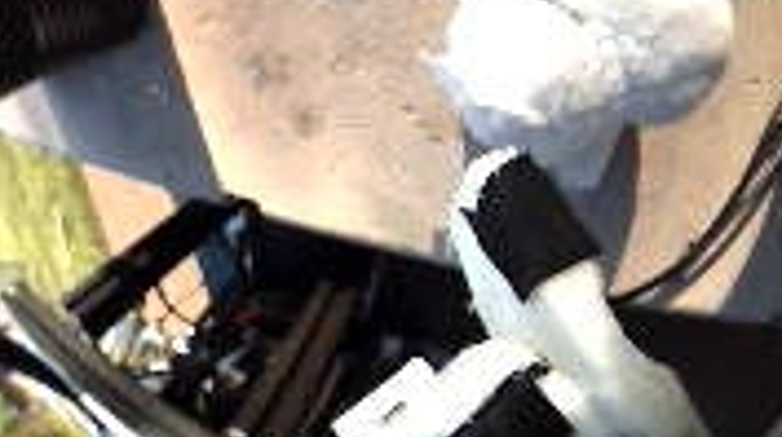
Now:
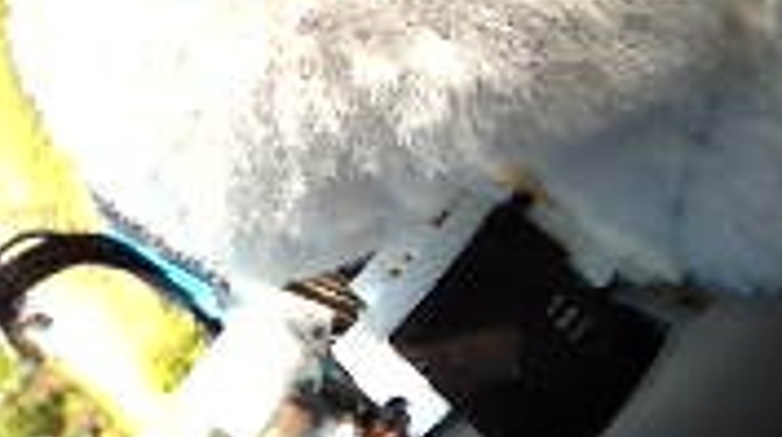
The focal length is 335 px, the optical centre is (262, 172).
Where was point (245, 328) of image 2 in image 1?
out of view
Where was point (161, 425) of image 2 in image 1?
out of view
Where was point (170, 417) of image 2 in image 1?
out of view
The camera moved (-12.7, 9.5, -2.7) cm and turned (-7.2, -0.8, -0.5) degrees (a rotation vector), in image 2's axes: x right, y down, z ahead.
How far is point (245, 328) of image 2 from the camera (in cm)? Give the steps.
Match in image 1: out of view, so can't triangulate
Depth by eye ≈ 31.7 cm
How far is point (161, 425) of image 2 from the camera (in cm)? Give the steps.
Match in image 1: out of view, so can't triangulate
Depth by eye ≈ 25.2 cm
